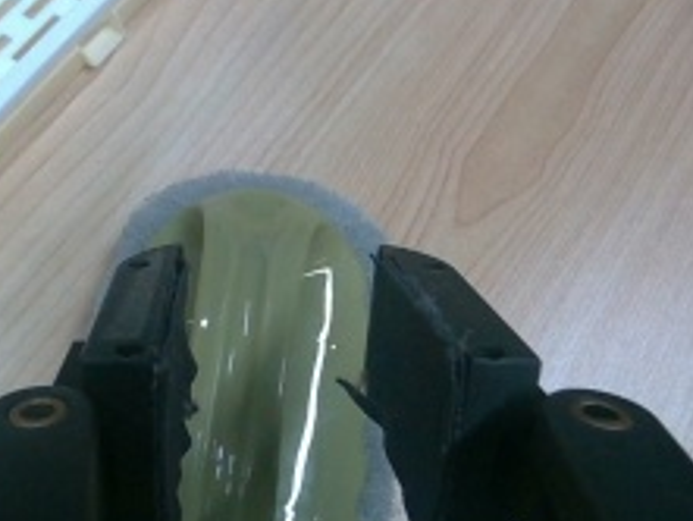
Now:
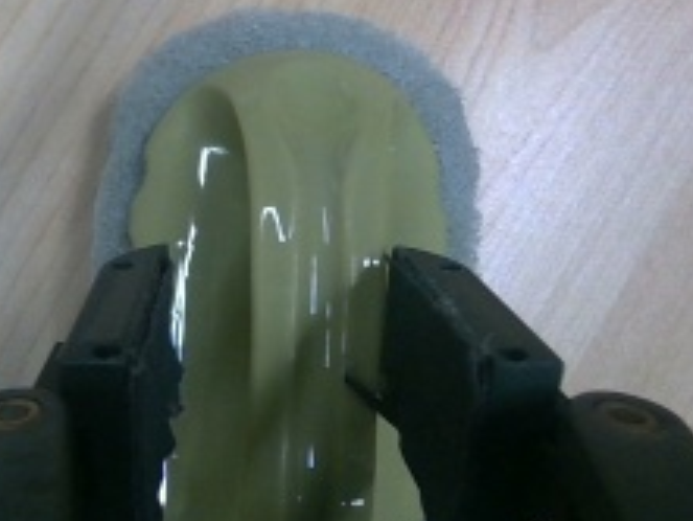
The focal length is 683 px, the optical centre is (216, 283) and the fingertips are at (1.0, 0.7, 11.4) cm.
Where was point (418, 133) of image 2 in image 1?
[351, 258]
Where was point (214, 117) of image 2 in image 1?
[191, 231]
